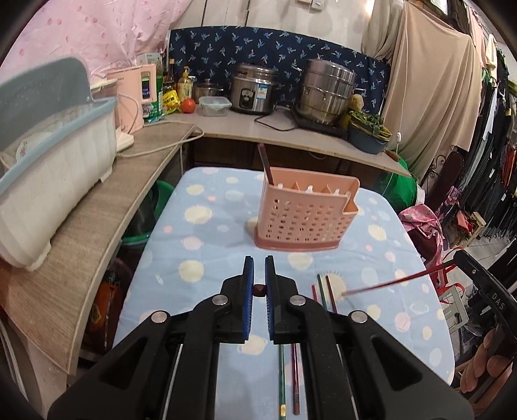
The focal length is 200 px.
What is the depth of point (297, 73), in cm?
100.5
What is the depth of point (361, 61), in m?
0.890
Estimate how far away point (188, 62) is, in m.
0.942
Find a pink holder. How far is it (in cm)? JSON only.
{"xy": [304, 213], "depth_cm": 32.4}
